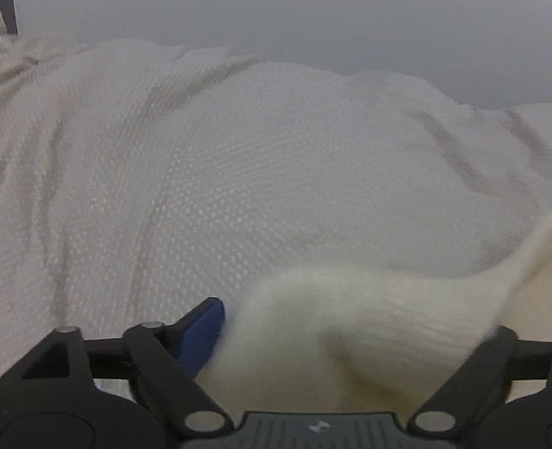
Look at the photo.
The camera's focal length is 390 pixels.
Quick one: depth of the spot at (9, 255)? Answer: Its depth is about 20.5cm.
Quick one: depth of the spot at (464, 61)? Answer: Its depth is about 73.5cm.
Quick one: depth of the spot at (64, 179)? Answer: Its depth is about 24.5cm.
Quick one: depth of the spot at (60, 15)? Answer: Its depth is about 80.0cm.
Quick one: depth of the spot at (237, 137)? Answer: Its depth is about 28.4cm.
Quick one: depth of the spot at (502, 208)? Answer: Its depth is about 27.0cm.
